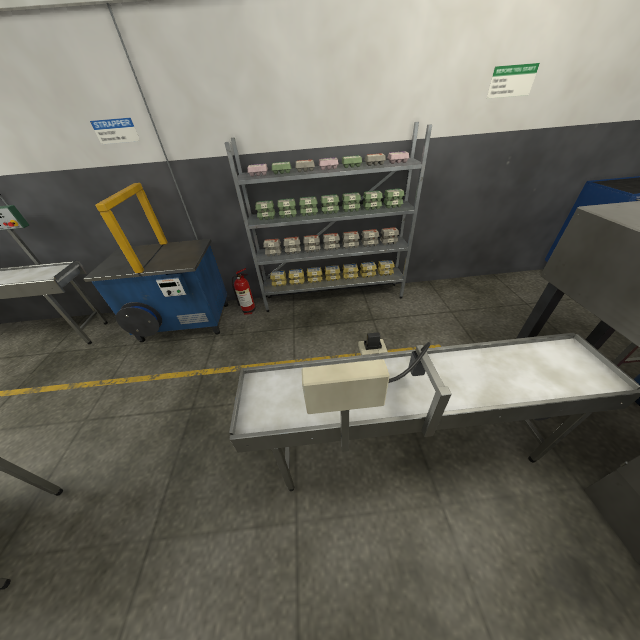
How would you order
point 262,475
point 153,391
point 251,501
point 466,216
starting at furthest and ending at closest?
point 466,216
point 153,391
point 262,475
point 251,501

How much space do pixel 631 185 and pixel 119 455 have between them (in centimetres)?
473.8

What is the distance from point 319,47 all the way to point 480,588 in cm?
325.1

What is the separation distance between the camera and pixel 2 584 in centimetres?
129.9

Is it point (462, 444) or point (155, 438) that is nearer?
point (462, 444)

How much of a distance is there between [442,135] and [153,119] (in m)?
2.29

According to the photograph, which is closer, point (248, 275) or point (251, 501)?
point (251, 501)

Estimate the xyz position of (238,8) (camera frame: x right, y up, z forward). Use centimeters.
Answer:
(-51.7, 197.6, 167.9)

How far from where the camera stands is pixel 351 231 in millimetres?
2682

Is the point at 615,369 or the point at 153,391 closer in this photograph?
the point at 615,369

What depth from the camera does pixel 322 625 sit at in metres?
1.16

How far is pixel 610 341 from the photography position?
89.44 inches

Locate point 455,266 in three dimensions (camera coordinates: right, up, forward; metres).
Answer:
(1.564, 0.618, 3.056)

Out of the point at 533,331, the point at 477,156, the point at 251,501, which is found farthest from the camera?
the point at 477,156

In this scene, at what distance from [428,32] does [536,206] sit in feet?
6.14

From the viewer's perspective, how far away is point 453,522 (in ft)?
4.61

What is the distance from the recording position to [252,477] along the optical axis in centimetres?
163.2

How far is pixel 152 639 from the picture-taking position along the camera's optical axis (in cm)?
116.0

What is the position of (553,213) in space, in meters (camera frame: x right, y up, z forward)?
(2.417, 1.103, 2.741)

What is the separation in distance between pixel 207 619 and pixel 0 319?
3842mm

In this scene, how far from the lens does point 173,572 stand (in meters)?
1.32

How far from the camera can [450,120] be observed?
2.15 meters

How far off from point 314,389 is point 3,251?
3.56 meters
